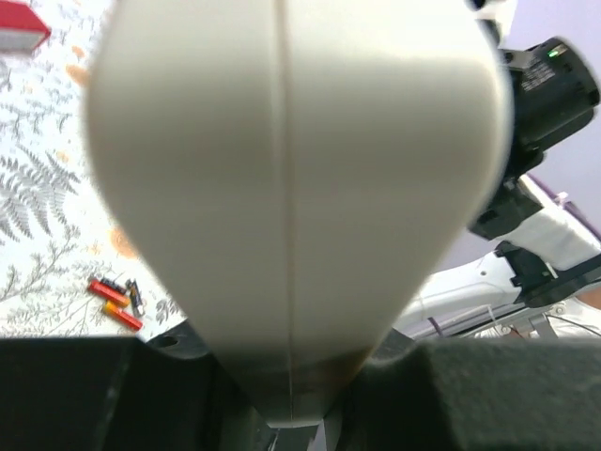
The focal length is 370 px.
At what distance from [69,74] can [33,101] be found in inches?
3.63

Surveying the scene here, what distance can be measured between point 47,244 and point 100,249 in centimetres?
5.4

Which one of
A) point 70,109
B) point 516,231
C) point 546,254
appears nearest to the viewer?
point 516,231

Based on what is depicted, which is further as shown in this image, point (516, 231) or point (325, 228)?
point (516, 231)

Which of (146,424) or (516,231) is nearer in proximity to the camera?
(146,424)

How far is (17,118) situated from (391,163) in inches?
19.44

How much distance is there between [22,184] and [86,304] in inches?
5.49

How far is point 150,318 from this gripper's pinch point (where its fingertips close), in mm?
310

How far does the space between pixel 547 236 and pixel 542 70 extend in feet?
0.711

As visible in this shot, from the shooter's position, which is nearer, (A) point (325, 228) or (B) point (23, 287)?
(A) point (325, 228)

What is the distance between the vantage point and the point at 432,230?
0.142 ft

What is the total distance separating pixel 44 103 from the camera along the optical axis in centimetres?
44.0

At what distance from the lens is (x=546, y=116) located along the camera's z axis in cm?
24.7

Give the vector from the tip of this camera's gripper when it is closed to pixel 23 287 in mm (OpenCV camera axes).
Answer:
(-236, 33, 171)

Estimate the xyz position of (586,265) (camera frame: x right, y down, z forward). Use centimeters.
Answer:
(35.7, 4.4, 44.3)

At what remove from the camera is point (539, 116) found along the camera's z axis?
24.8 cm

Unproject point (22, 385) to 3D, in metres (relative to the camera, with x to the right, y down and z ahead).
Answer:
(-0.026, 0.015, 0.035)

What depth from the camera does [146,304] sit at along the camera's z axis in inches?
16.14

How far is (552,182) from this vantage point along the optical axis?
0.668 meters

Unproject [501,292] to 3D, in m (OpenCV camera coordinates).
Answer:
(0.280, 0.086, 0.491)

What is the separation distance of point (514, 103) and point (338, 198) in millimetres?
266

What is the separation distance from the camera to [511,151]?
0.285 metres

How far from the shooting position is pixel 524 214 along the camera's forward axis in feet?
1.083

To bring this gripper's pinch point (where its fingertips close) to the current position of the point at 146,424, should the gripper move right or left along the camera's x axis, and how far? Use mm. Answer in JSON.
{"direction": "left", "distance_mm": 20}

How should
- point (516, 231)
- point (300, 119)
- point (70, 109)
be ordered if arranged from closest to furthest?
point (300, 119) < point (516, 231) < point (70, 109)

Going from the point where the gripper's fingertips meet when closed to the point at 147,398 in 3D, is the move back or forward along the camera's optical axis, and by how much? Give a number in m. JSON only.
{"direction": "back", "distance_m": 0.095}

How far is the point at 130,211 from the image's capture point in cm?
4.1
